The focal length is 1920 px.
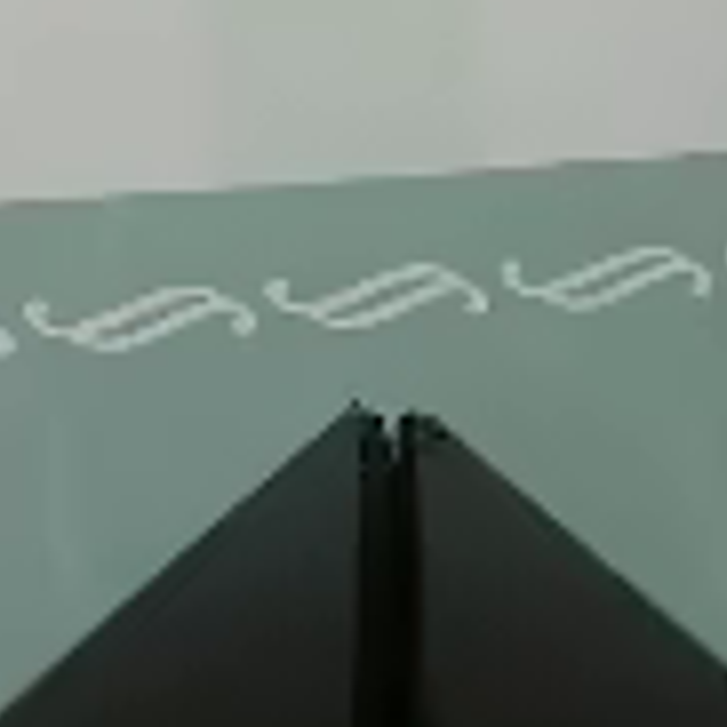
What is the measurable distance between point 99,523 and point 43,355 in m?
0.03

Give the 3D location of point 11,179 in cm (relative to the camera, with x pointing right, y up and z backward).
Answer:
(-5.0, 2.6, -27.3)

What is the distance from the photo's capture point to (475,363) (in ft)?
0.96

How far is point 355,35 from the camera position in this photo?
272 millimetres

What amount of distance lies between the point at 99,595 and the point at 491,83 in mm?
98

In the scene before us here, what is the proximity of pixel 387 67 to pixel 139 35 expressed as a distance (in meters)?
0.04

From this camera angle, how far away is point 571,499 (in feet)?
0.99

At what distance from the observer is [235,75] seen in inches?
10.69

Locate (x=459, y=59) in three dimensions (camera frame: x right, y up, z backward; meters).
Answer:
(0.014, 0.044, -0.275)

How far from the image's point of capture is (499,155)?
0.920 feet

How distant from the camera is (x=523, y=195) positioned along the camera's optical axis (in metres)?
0.28

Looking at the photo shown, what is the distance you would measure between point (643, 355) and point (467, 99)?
4.9 centimetres

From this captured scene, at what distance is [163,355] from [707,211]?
8.4 centimetres

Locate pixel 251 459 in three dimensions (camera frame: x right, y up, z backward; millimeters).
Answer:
(-17, -14, -293)

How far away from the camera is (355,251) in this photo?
283mm

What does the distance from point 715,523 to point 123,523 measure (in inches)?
3.63

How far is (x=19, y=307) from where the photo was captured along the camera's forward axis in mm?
280

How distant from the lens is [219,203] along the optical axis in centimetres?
27.8
